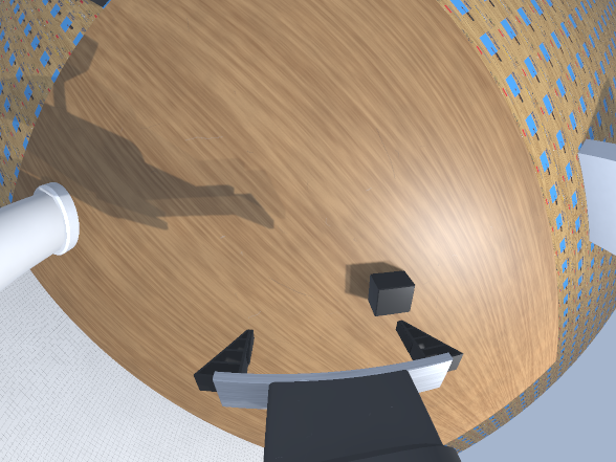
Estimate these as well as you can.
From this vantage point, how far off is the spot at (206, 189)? approximately 21.0cm
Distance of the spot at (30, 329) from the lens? approximately 23.3cm
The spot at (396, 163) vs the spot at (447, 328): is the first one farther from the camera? no
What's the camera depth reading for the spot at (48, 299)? approximately 30.3cm
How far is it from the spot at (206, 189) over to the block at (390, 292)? approximately 18.9cm
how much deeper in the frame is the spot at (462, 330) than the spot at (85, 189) approximately 8.8cm
